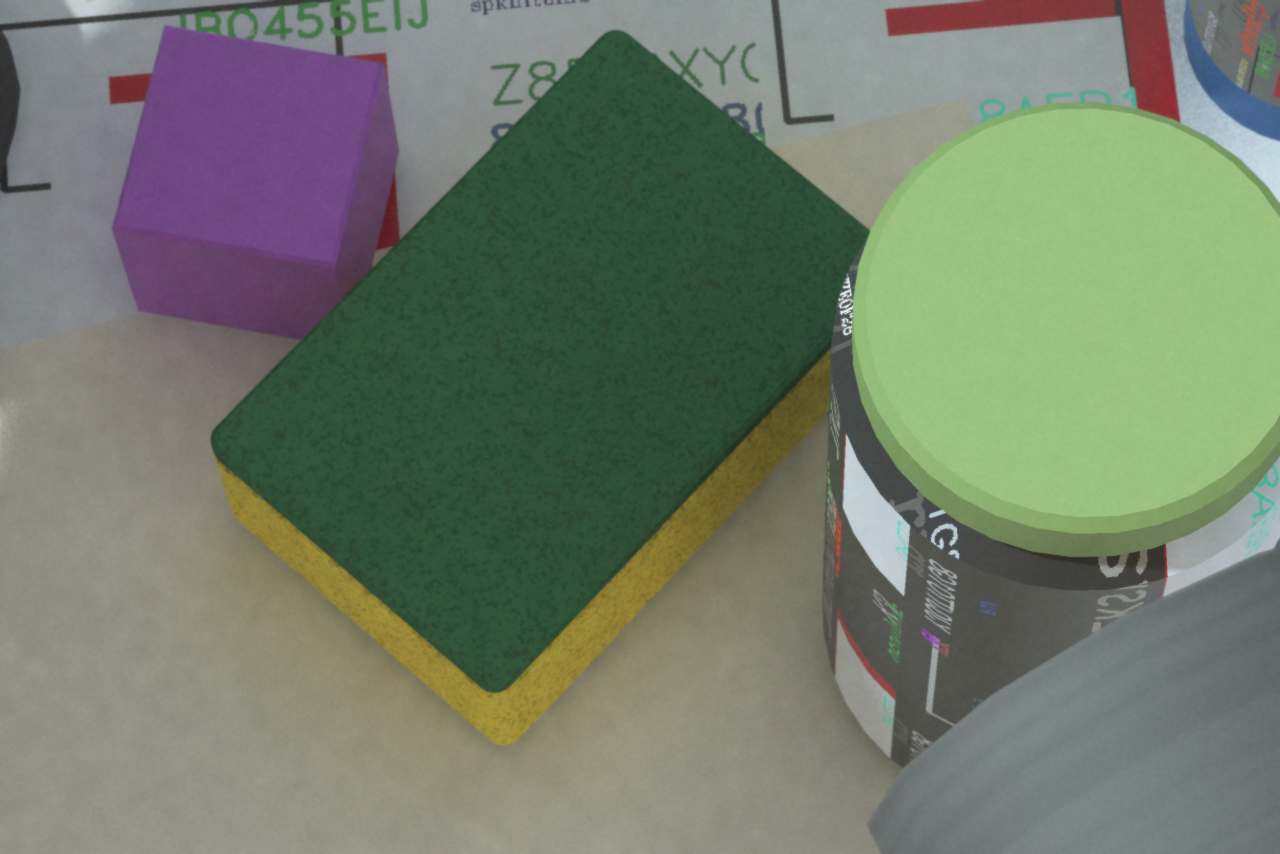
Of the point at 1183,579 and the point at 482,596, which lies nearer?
the point at 1183,579

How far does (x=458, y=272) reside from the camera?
87.9 cm

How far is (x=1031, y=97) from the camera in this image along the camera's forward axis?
0.932 metres

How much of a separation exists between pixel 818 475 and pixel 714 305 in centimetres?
4.7

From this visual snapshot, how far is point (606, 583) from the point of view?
86.2 cm

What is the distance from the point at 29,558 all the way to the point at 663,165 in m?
0.140

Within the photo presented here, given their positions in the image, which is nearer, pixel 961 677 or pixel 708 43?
pixel 961 677

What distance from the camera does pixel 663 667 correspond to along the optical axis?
2.931ft

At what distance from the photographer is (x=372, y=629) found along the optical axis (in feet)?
2.915

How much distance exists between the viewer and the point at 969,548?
2.483ft

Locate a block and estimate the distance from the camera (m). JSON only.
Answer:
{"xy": [254, 182], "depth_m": 0.884}

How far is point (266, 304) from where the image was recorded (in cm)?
90.3

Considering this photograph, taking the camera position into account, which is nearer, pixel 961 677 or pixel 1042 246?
pixel 1042 246

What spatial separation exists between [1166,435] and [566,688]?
0.593ft

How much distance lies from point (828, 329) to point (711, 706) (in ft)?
0.242

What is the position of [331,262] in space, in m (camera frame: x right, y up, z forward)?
(-0.056, 0.030, 0.878)

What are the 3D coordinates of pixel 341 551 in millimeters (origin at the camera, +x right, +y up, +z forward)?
(-53, -22, 861)

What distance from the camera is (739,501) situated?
0.900 metres
